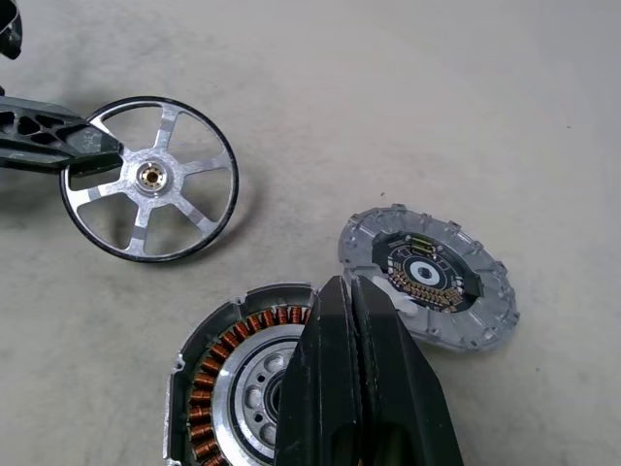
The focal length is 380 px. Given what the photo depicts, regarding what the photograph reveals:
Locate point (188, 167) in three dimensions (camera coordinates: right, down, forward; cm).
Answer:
(-5.6, -3.1, 18.3)

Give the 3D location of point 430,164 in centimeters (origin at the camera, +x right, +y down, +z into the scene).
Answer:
(7.7, -4.2, 23.8)

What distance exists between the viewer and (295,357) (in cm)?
7.2

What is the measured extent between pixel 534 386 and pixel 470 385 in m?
0.026

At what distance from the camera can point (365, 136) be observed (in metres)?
0.255

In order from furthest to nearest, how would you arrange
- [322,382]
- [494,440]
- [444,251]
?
[444,251]
[494,440]
[322,382]

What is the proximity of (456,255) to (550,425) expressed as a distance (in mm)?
75

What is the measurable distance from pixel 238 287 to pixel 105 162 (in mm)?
83

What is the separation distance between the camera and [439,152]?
0.245m

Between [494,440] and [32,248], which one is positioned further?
[32,248]

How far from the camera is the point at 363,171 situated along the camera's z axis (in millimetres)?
232

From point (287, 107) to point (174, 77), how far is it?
84 mm

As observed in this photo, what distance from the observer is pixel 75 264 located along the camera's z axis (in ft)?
0.585

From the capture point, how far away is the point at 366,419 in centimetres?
6.3

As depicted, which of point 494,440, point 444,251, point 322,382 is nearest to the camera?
point 322,382

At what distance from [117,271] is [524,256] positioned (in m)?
0.199

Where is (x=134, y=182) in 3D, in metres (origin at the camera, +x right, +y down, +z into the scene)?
(-0.078, -0.023, 0.173)

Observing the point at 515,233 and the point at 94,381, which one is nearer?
the point at 94,381

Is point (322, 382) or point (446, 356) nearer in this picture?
point (322, 382)

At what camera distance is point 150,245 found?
0.603ft

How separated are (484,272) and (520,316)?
0.083ft

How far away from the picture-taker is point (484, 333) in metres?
0.151

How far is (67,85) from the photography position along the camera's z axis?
0.244 m
